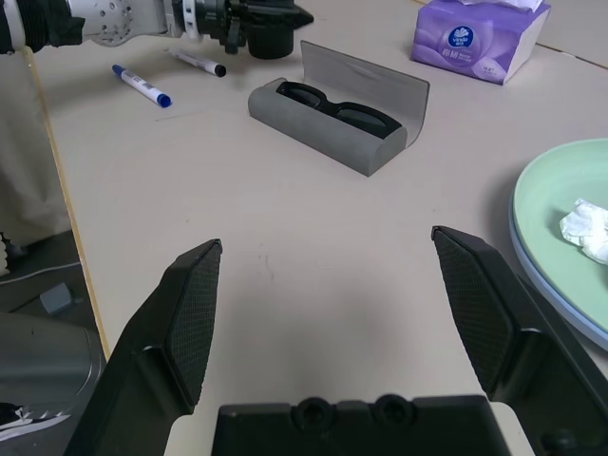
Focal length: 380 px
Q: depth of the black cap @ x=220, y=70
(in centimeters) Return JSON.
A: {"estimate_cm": 45.4}
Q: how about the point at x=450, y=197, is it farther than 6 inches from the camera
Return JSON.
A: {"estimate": true}
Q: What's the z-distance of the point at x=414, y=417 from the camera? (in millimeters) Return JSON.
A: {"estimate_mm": 60}
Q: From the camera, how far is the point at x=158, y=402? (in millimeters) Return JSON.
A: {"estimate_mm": 84}
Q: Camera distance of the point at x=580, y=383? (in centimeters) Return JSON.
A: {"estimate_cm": 6.7}
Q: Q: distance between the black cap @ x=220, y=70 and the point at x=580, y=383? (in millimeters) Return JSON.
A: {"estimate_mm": 469}
